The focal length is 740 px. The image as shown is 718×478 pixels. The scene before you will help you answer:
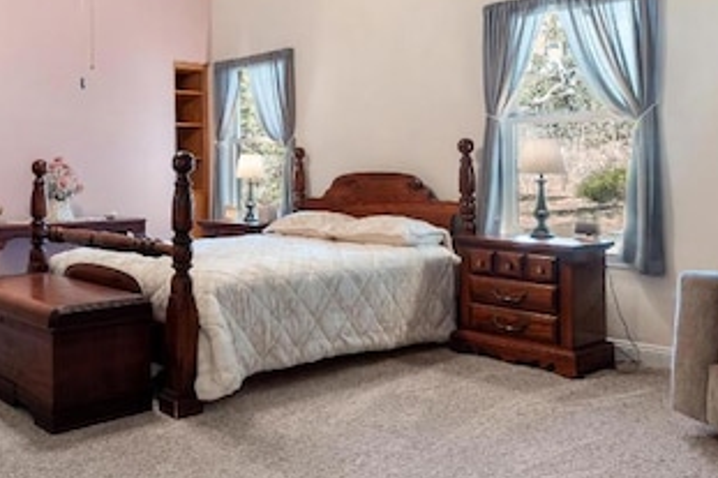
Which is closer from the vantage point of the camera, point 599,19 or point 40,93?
point 599,19

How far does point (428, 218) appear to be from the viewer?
15.8 ft

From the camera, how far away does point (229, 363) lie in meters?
3.12

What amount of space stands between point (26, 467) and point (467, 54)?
138 inches

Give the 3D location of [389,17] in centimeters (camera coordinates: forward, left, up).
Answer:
(513, -20, 154)

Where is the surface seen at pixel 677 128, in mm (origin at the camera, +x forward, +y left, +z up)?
(3993, -1561, 571)

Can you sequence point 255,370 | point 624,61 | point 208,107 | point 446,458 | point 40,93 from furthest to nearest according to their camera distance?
point 208,107 > point 40,93 > point 624,61 > point 255,370 > point 446,458

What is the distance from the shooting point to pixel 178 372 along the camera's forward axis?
3052 mm

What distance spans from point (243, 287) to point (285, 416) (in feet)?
1.91

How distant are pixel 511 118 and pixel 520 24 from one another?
55cm

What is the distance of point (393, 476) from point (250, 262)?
4.28ft

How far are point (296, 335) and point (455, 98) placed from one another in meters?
2.08

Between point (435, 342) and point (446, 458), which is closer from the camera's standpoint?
point (446, 458)

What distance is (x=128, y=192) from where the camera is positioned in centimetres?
590

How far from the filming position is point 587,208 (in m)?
4.48

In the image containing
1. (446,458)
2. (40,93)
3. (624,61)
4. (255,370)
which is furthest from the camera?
(40,93)

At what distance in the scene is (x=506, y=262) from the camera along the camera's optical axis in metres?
4.13

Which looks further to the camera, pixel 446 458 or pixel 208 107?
pixel 208 107

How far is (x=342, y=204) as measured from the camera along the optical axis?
5278mm

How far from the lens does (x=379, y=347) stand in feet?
12.9

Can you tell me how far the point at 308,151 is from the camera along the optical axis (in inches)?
227

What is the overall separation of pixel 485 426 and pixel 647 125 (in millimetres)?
1862

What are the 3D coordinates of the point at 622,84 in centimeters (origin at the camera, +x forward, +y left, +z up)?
(411, -135, 82)
